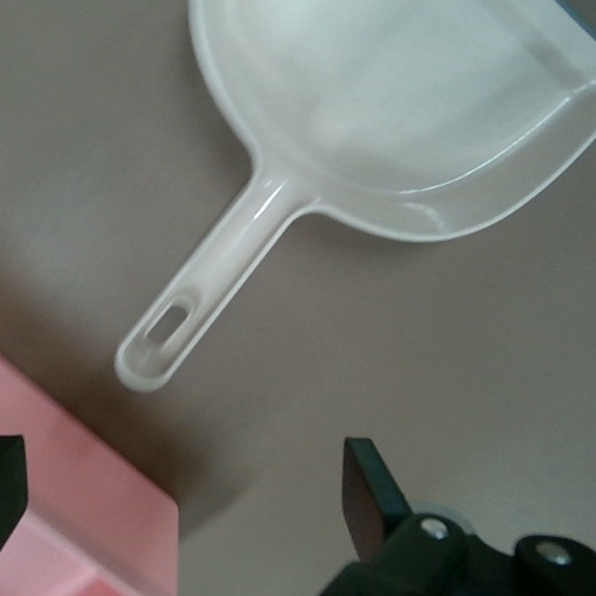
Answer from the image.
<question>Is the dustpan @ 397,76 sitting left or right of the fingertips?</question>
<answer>right</answer>
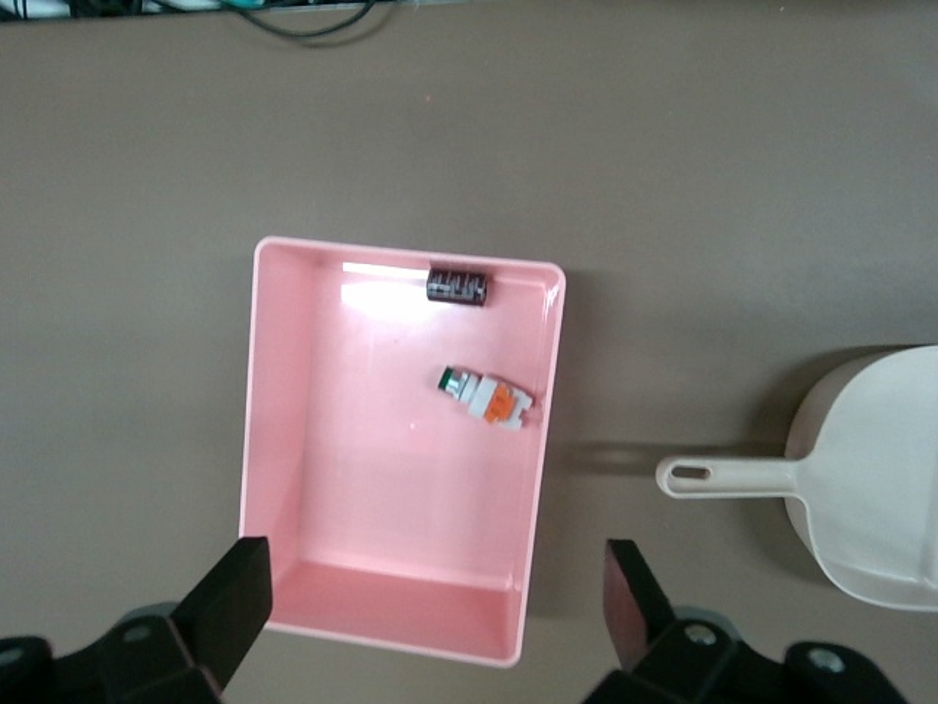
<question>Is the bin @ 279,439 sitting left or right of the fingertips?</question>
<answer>left</answer>
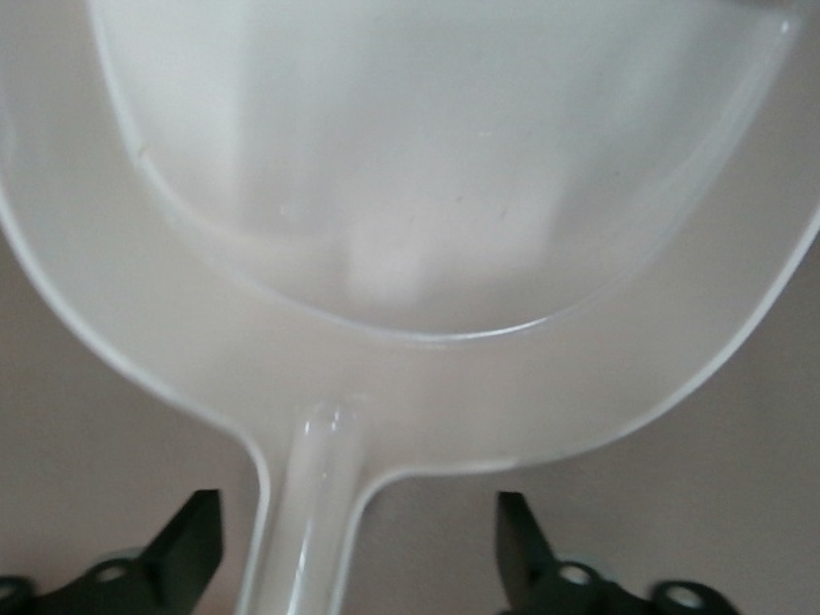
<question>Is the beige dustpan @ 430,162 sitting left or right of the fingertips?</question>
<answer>right</answer>
